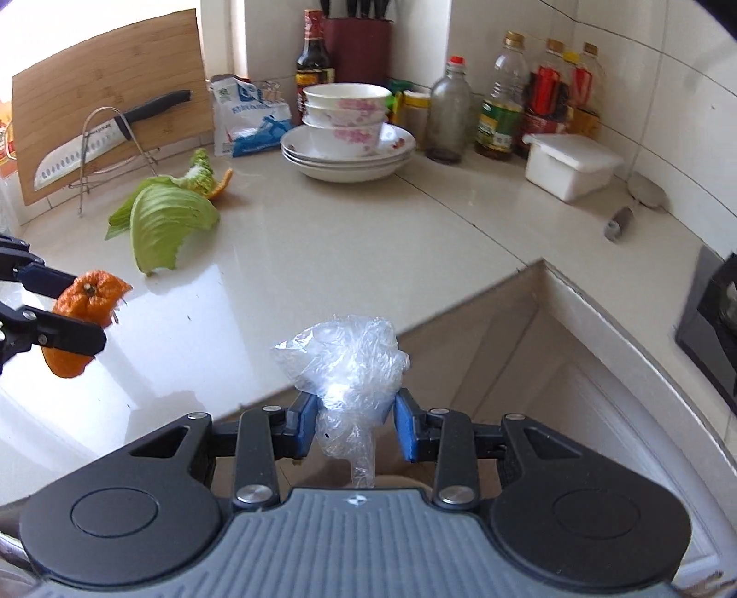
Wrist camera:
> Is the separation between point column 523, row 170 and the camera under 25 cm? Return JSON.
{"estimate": false}
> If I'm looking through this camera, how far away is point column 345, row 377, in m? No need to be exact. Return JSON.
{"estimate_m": 0.14}
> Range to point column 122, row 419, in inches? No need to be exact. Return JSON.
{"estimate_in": 8}
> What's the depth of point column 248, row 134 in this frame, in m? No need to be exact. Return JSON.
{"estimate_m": 0.48}
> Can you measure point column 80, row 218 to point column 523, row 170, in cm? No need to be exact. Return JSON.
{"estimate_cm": 73}
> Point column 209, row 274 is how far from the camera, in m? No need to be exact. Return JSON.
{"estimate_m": 0.29}
